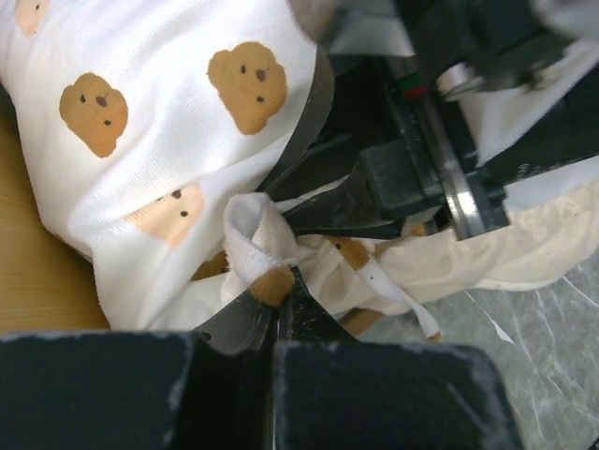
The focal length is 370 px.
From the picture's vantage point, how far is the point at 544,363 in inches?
12.74

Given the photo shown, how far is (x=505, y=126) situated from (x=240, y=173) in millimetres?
110

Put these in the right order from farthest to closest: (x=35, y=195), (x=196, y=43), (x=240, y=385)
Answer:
(x=35, y=195)
(x=196, y=43)
(x=240, y=385)

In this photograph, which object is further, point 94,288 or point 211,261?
point 94,288

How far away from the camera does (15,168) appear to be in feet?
0.734

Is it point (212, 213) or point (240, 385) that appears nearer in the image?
point (240, 385)

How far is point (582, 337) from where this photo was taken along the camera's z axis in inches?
12.94

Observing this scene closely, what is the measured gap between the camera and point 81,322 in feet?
0.574

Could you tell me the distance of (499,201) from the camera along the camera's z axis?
3.95 inches

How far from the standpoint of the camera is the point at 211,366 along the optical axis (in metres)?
0.041

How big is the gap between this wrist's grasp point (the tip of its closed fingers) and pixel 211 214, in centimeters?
4.3

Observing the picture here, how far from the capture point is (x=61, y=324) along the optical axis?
0.527ft

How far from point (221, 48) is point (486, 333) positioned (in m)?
0.315

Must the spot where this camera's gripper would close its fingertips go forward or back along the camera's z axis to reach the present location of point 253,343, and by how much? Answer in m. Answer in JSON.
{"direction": "back", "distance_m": 0.078}

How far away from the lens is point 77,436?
2.9 cm

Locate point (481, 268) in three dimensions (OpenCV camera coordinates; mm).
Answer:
(112, 25, 222)

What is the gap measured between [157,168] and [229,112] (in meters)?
0.041

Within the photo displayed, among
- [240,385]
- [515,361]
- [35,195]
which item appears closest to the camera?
[240,385]

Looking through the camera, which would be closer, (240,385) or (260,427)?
(240,385)

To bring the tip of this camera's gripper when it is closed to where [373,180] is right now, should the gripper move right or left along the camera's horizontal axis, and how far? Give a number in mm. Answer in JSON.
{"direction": "right", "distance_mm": 27}

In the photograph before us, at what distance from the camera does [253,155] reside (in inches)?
6.57

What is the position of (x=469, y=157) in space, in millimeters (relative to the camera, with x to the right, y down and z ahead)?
(44, -18, 94)

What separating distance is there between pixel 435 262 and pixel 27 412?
0.698 feet

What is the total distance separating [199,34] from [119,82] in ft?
0.144

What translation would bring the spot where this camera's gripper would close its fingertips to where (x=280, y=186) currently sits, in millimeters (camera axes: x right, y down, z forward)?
(-2, -37, 20)

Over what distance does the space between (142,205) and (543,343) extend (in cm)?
35.2

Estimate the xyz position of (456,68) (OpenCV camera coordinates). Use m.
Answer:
(0.027, -0.027, 0.062)
